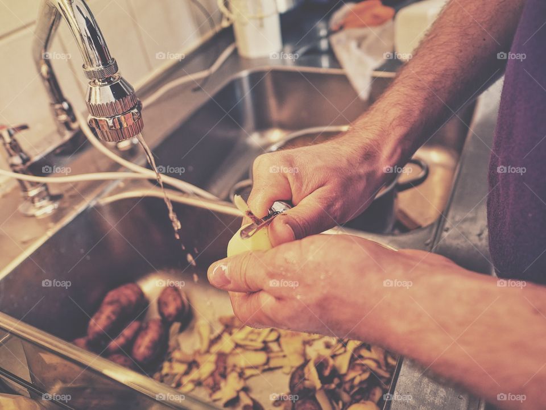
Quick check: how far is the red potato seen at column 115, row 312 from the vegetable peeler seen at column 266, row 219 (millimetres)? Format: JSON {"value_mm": 310}
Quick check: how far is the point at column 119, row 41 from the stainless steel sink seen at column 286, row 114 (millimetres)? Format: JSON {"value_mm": 332}
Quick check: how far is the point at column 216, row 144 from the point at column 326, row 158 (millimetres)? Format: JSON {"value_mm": 416}
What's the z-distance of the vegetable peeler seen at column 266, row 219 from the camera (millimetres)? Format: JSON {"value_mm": 622}
